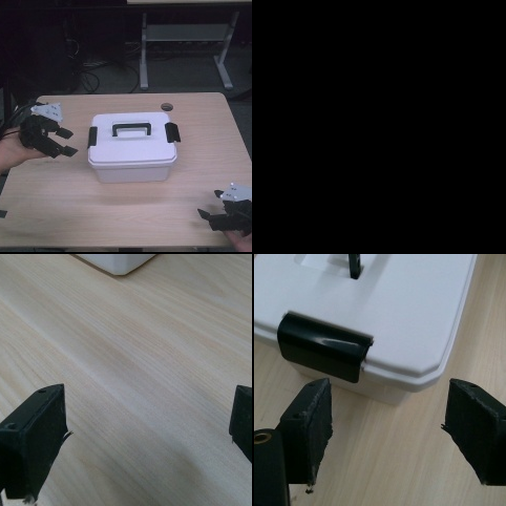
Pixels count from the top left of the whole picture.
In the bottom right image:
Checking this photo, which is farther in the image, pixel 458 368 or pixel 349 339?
pixel 458 368

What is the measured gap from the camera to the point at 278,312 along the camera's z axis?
169 millimetres

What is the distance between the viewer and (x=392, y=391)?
0.23m

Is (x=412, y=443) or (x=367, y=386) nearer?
(x=367, y=386)

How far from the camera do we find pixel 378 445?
0.917ft

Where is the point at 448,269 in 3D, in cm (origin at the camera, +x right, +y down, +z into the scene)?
(5.6, -9.0, 18.7)

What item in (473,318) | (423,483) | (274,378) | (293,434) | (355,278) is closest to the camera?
(293,434)

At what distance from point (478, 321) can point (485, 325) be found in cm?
1.2

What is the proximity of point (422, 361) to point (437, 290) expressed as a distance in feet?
0.20

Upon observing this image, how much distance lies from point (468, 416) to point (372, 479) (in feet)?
0.69

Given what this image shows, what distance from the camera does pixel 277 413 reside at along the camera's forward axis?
0.945ft

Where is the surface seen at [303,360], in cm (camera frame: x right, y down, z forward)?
(-6.0, -1.5, 17.6)

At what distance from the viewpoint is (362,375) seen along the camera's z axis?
0.18m

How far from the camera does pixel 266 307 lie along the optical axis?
0.17 metres

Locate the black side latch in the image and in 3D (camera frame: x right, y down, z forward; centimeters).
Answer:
(323, 347), at (-4.1, -2.3, 16.2)

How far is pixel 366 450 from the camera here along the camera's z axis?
27.7cm

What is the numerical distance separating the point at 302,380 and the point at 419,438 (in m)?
0.17

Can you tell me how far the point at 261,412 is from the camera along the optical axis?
288mm
